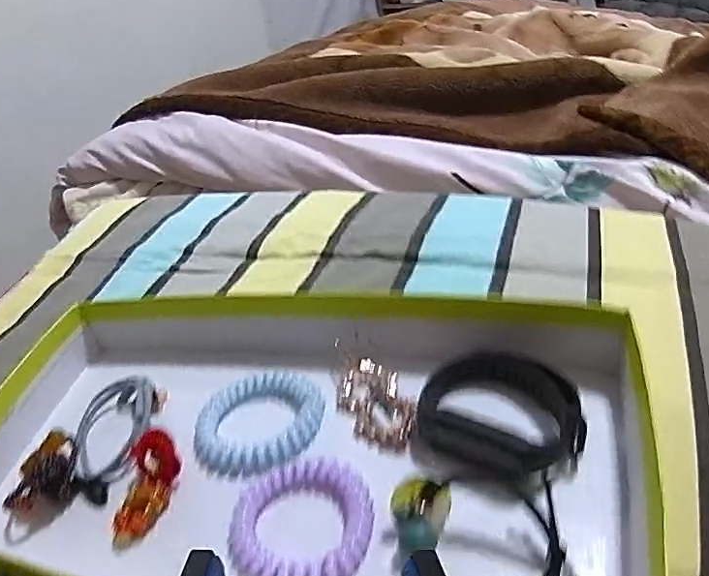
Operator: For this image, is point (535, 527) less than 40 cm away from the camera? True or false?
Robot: True.
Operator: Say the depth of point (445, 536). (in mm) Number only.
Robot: 186
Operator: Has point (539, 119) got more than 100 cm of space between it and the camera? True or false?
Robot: False.
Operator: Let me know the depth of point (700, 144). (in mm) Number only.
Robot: 491
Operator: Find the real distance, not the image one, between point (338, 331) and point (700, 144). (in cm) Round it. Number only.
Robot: 44
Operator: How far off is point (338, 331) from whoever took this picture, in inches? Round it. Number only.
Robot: 11
